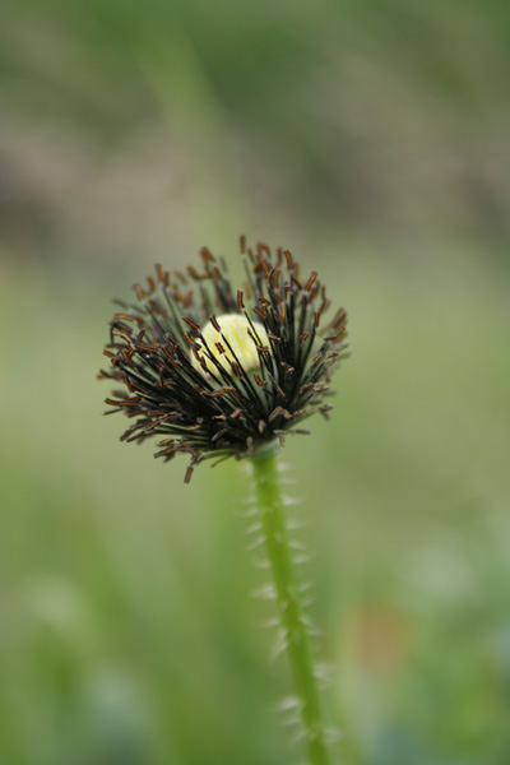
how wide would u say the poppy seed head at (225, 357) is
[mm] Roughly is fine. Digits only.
26
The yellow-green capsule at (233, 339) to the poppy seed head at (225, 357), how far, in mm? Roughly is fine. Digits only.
2
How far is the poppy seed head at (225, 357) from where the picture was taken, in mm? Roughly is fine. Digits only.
130
